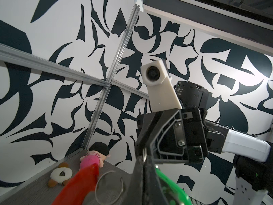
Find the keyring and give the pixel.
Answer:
(61,174)

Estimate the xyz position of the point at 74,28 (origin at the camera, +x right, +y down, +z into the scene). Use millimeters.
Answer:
(-220, -247, 413)

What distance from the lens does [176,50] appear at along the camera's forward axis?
0.718 metres

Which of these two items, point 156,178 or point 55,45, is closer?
point 156,178

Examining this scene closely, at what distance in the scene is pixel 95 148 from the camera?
682mm

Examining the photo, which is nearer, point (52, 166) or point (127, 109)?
point (52, 166)

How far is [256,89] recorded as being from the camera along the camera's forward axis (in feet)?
2.086

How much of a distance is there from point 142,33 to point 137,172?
83.5 cm

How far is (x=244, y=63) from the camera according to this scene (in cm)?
64.5

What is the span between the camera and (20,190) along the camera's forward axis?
0.431 meters

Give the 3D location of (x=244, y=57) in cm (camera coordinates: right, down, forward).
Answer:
(65.9, -25.4, 64.4)

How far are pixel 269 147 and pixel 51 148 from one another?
79.7 cm

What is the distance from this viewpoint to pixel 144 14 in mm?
755

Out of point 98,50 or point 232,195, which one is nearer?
point 98,50

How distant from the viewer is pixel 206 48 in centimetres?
68.4

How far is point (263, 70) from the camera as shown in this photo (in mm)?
627

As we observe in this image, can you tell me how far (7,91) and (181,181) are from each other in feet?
2.906

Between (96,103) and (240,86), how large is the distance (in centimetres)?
90.5
